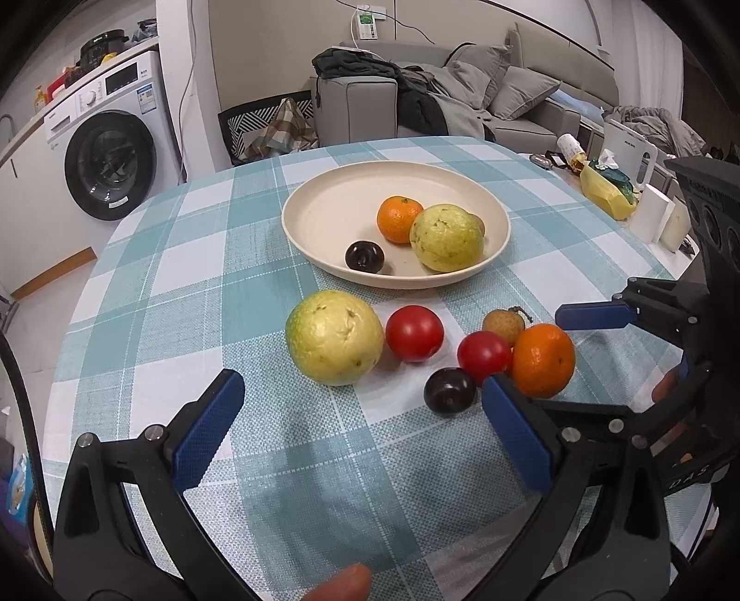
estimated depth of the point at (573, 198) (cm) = 32
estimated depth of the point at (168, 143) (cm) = 80
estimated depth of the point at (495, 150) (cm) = 44
